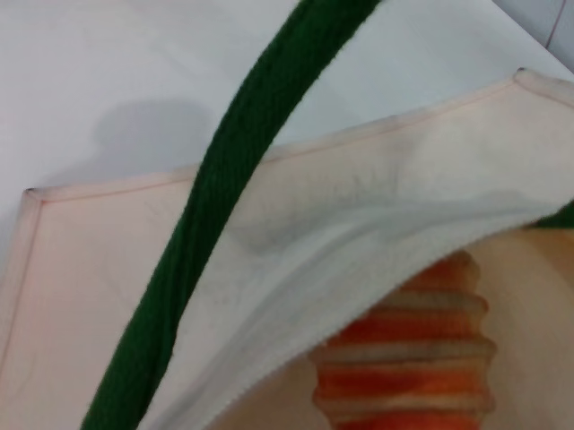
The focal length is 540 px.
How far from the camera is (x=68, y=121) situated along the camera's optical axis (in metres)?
0.386

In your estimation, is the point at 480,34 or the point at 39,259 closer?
the point at 39,259

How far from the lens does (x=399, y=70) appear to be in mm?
429

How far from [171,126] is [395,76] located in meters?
0.176

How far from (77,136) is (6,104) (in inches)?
2.66

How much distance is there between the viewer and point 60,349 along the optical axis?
0.290 metres

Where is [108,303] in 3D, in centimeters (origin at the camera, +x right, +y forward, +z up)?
(-10.3, 30.6, -4.9)

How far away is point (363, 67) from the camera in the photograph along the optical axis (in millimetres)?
432

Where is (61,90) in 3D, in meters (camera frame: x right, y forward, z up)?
(-0.171, 0.405, 0.093)

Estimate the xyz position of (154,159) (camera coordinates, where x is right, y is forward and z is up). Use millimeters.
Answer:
(-93, 364, 38)

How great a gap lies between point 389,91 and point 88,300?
26.0 cm

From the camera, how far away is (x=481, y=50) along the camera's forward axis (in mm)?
438

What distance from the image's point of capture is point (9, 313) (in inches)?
11.98

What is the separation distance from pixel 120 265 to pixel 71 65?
190 mm

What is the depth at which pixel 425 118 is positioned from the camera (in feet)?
1.292

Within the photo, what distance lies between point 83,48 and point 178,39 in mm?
74

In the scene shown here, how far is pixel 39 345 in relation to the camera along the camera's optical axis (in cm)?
29.2

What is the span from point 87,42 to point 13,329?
244mm

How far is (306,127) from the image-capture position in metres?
0.392
